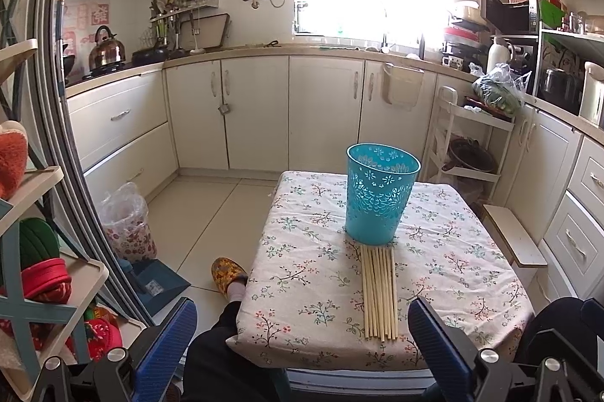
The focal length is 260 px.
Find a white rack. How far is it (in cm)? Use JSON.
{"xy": [446, 129], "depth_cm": 100.8}
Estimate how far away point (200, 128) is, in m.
1.38
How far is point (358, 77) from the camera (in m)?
1.10
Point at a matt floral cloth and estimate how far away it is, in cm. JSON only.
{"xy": [301, 315], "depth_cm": 34.8}
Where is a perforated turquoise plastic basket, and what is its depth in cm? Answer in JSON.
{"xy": [382, 173], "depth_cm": 37.9}
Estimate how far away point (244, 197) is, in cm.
142.1
